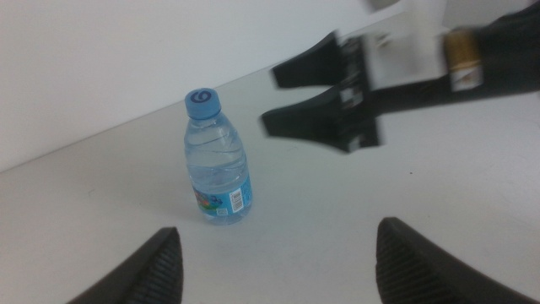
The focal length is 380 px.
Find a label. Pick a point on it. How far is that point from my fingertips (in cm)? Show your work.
Where the fingertips would meet: at (282, 252), depth ≈ 11.9 cm
Label: at (218, 203), depth ≈ 41.0 cm
Forward = object depth - fingertip depth = 41.0 - 11.9 = 29.1 cm
Right of the fingertips ≈ -5.9 cm
Down from the fingertips ≈ 2.4 cm
Distance = sqrt(forward^2 + right^2 + down^2) = sqrt(29.1^2 + (-5.9)^2 + 2.4^2) = 29.8 cm
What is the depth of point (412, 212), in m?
0.435
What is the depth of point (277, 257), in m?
0.405
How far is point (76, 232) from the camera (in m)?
0.448
